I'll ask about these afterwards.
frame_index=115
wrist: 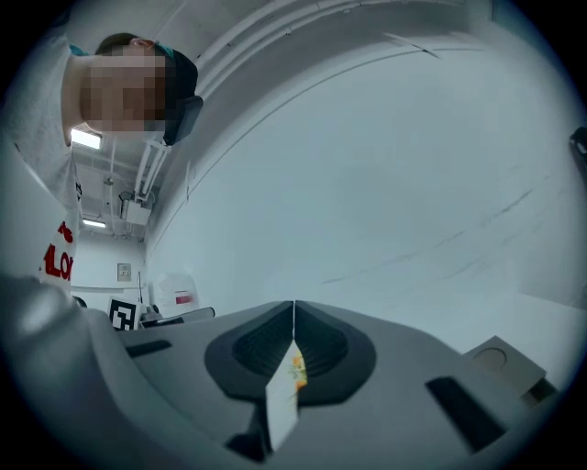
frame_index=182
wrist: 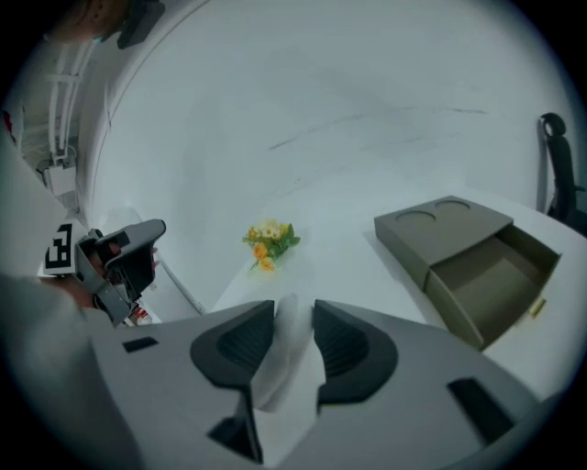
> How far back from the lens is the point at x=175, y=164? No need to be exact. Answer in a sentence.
It's roughly 48 centimetres from the lens.
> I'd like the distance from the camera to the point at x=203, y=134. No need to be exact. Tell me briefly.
Approximately 41 centimetres.
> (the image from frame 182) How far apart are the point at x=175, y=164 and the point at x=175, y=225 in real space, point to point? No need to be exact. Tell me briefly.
approx 32 centimetres
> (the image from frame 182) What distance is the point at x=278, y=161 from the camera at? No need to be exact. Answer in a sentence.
Its depth is about 41 centimetres.
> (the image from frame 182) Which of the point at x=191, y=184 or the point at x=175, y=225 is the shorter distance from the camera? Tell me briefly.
The point at x=191, y=184.
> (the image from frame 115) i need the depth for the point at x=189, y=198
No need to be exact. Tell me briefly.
Maybe 123 centimetres.
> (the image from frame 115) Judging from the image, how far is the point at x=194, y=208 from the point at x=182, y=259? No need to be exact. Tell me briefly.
Approximately 52 centimetres.
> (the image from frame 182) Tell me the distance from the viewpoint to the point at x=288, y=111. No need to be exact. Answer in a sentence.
Its depth is about 34 centimetres.
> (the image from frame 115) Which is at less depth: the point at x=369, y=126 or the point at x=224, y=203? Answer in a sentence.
That's the point at x=369, y=126.
